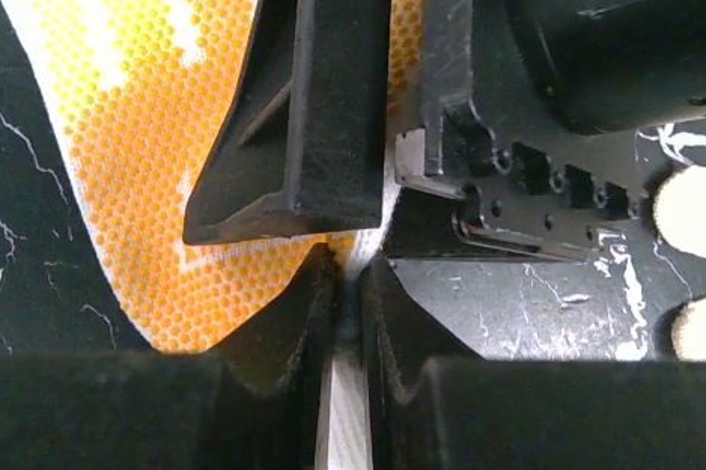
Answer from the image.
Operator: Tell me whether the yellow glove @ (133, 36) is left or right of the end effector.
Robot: Left.
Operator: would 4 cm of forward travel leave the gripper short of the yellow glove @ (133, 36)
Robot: Yes.
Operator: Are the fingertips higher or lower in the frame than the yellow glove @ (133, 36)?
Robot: Lower.
